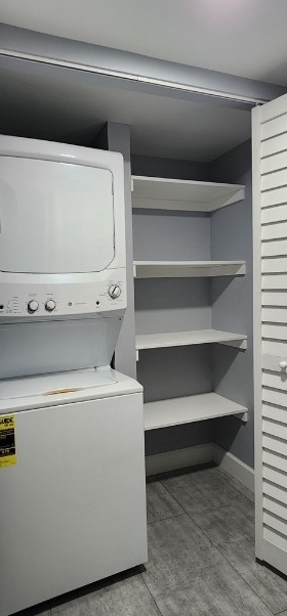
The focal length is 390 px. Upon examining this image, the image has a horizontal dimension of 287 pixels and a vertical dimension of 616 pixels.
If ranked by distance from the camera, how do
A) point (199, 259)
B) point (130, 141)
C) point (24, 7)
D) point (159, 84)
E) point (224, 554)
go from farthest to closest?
point (199, 259) > point (130, 141) > point (224, 554) > point (159, 84) > point (24, 7)

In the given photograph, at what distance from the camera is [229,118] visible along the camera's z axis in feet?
7.02

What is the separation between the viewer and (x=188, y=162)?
2.89 metres

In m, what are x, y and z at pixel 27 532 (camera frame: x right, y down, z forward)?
(-0.48, 0.93, 1.60)

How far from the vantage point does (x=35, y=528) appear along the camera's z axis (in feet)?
5.30

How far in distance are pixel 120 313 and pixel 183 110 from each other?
43.9 inches

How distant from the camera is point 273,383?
70.3 inches

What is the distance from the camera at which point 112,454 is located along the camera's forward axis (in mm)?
1756

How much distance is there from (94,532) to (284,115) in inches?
79.6

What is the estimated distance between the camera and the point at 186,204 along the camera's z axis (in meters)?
2.80

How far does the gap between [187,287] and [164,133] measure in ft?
3.54

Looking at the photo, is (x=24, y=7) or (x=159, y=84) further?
(x=159, y=84)

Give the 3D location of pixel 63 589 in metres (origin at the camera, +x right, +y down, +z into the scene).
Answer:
(-0.35, 1.22, 1.69)

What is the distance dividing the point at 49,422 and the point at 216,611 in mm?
1081

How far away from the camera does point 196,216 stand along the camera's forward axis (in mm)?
2904

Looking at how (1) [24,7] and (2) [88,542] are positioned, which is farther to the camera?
(2) [88,542]

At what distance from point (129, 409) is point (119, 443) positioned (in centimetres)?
16

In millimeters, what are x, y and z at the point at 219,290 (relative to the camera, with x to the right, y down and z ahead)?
(571, -135, 2880)

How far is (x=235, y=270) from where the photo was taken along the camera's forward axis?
8.71 ft

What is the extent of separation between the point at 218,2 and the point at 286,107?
0.54m

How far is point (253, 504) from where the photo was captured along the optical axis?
2429 millimetres

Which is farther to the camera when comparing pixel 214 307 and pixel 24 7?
pixel 214 307

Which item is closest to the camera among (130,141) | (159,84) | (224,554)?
(159,84)
